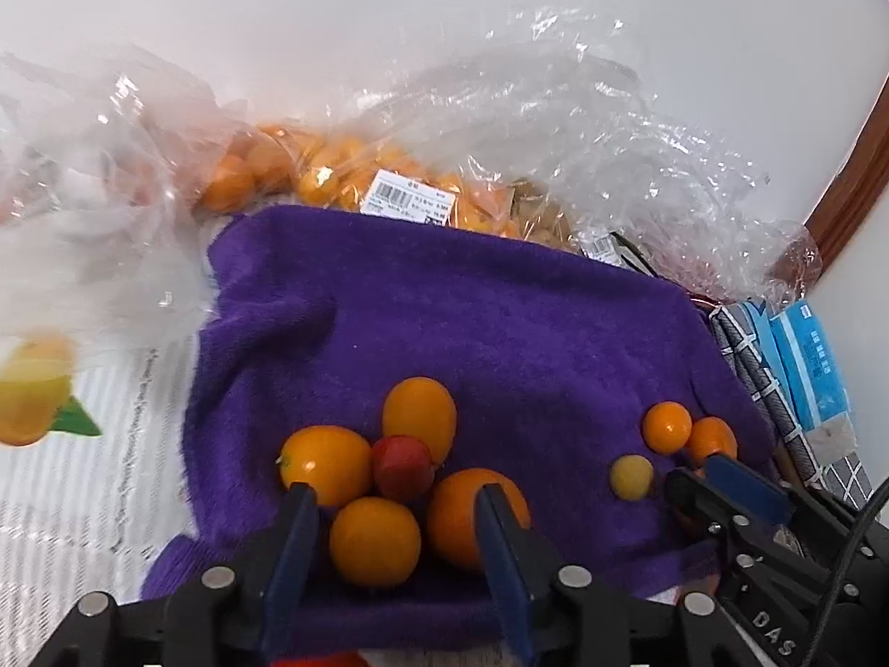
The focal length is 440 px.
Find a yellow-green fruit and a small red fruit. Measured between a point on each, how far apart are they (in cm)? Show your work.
Yellow-green fruit: pixel (632, 473), depth ≈ 20.3 cm
Small red fruit: pixel (400, 460), depth ≈ 15.1 cm
Difference across the image ≈ 12.6 cm
Depth difference = 20.3 - 15.1 = 5.2 cm
Distance = √(difference across the image² + depth difference²) = √(12.6² + 5.2²) = 13.6 cm
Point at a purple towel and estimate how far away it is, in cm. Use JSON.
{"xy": [553, 351], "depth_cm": 25.9}
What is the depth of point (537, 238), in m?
0.29
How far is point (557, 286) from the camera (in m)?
0.28
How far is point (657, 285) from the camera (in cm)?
29.6
